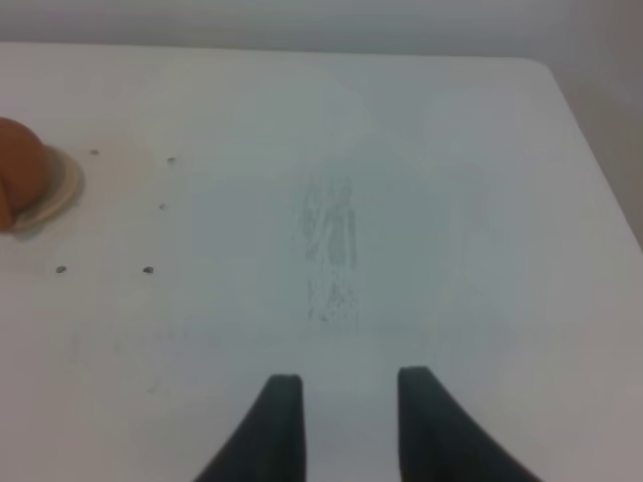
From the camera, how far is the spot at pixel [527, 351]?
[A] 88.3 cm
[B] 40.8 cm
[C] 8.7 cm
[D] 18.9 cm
[B] 40.8 cm
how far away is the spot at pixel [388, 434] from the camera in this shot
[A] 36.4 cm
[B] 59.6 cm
[A] 36.4 cm
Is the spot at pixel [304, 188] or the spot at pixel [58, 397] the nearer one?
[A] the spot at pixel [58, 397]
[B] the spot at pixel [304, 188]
[A] the spot at pixel [58, 397]
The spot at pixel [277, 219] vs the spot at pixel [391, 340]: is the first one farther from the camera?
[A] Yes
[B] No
[A] Yes
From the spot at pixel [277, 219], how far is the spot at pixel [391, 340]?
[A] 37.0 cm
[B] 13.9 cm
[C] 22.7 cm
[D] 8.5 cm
[B] 13.9 cm
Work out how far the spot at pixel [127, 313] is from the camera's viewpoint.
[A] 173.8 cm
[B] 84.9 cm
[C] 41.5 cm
[C] 41.5 cm
